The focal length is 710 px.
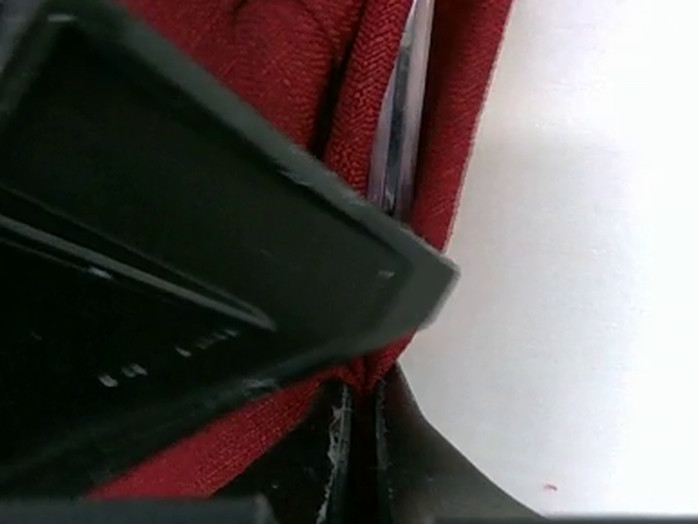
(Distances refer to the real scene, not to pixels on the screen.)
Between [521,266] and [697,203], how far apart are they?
0.109 ft

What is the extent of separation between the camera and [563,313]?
0.445ft

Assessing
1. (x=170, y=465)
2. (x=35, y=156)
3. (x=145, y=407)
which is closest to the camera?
(x=35, y=156)

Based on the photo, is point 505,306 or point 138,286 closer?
point 138,286

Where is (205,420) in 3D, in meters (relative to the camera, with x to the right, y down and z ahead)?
(-0.020, 0.022, 0.098)

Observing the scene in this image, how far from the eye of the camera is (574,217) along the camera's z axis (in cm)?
13.2

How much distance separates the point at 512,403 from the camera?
0.142m

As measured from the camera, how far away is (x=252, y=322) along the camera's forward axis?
0.097 metres

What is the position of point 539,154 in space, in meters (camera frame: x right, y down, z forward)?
(0.036, -0.020, 0.134)

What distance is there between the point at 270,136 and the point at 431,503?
0.153 feet

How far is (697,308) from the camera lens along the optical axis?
0.126 meters

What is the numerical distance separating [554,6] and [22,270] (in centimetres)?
10.1

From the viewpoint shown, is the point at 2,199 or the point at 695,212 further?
the point at 695,212

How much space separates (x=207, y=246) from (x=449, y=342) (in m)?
0.071

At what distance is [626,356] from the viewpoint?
0.433 feet

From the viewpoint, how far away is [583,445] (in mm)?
137

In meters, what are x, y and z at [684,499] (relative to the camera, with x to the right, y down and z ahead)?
(0.064, 0.045, 0.131)

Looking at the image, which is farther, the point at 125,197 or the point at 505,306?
the point at 505,306

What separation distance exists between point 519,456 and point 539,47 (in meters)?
0.080

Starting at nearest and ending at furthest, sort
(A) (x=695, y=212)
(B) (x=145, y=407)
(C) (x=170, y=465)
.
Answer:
(B) (x=145, y=407), (A) (x=695, y=212), (C) (x=170, y=465)

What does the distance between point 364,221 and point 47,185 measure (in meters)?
0.042

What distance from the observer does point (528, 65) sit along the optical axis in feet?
0.433

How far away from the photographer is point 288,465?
0.092 meters
